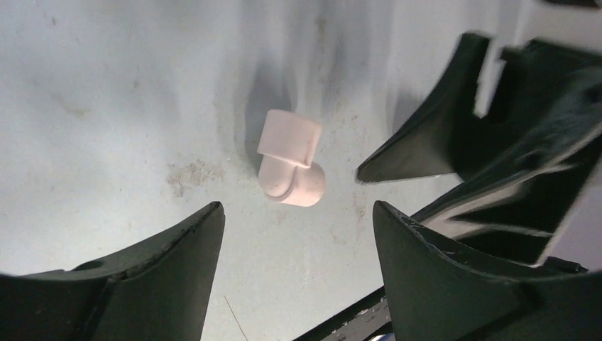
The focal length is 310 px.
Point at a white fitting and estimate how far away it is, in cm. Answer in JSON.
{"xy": [291, 175], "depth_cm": 19.7}
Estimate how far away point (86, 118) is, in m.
0.147
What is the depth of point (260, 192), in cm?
22.1
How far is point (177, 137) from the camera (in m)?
0.177
